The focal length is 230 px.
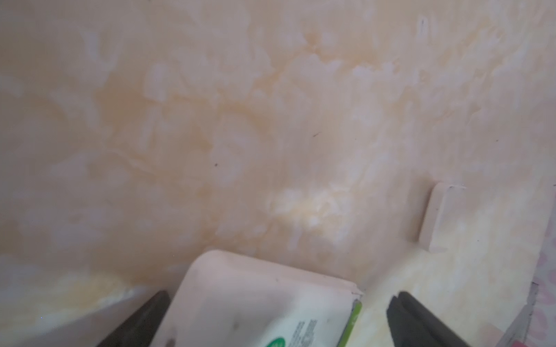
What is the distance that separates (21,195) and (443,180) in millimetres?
251

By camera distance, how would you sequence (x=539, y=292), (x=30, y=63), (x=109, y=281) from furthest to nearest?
(x=539, y=292) → (x=109, y=281) → (x=30, y=63)

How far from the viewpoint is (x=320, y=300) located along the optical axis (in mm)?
115

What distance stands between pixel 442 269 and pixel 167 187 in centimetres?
27.0

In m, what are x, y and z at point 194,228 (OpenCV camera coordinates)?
(-0.035, 0.021, 0.097)

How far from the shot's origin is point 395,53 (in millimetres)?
135

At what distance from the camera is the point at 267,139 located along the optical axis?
106mm

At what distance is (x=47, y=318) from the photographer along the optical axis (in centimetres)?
7.9

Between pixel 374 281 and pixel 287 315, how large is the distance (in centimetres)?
10.2

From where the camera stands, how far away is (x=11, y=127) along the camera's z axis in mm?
66

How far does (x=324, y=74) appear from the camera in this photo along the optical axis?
0.114 meters

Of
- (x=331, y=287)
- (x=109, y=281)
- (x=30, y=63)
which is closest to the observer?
(x=30, y=63)

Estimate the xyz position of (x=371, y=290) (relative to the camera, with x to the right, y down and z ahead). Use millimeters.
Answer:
(71, 83, 175)

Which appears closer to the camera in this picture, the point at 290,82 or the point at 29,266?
the point at 29,266

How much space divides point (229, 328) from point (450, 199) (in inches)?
8.65

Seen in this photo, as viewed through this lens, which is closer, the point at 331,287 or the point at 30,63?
the point at 30,63

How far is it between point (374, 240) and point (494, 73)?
180 mm

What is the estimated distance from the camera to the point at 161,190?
0.290 feet

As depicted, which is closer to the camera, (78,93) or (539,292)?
(78,93)

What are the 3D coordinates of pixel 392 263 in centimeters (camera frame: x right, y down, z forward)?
(9.1, 6.7, 18.3)

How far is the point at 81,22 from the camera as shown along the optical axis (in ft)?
0.224

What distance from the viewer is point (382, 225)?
0.165 m

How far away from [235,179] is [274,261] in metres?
0.048
